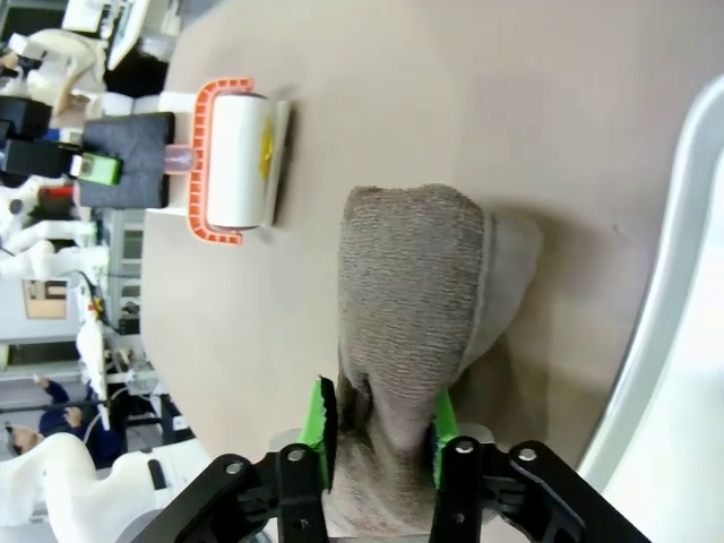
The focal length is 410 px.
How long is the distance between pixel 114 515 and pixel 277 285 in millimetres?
512

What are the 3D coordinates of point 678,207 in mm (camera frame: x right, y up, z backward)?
(111, 25, -114)

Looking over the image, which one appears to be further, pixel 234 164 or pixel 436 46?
pixel 234 164

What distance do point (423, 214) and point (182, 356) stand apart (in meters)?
0.522

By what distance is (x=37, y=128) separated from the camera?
0.289 meters

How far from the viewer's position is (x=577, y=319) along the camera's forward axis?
0.170 meters

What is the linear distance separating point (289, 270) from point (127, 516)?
1.765 ft

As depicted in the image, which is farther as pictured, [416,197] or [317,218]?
[317,218]

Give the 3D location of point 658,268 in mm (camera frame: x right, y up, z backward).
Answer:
(106, 4, -121)

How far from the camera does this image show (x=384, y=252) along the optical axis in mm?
127

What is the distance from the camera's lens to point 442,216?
12.0 centimetres

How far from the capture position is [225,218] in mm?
312

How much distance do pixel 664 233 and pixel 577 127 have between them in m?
0.071

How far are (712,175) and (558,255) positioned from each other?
0.082 m

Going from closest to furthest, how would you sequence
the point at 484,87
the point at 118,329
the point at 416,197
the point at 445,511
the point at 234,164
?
the point at 445,511 < the point at 416,197 < the point at 484,87 < the point at 234,164 < the point at 118,329

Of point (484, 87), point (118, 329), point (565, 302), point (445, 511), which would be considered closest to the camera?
point (445, 511)

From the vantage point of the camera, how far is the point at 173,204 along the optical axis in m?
0.332

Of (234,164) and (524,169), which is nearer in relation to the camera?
(524,169)

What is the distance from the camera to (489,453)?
0.103 metres

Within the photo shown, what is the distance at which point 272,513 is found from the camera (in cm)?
9.6

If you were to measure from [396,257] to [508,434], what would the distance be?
5.12 inches

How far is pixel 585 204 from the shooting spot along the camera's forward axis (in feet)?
0.543

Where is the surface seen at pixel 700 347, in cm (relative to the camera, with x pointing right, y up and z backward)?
(13.6, -2.8, -12.5)
